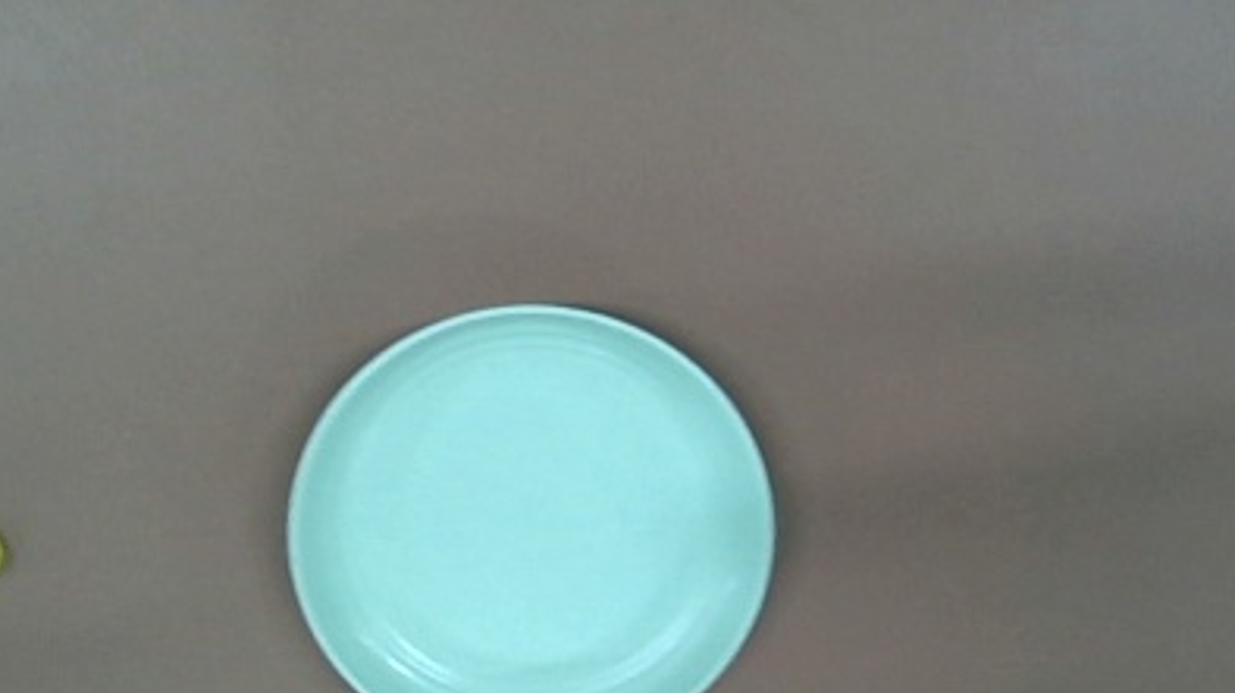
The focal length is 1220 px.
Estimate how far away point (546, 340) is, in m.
0.493
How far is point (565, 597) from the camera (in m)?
0.529
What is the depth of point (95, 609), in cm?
51.8
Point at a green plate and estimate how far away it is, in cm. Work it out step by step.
Location: (537, 528)
Edges: (286, 531), (775, 531)
Size in the image = 775 - 286 = 489 px
True size ≈ 19.9 cm
Depth = focal length × true size / size in the image = 1220 × 19.9 / 489 = 49.6 cm
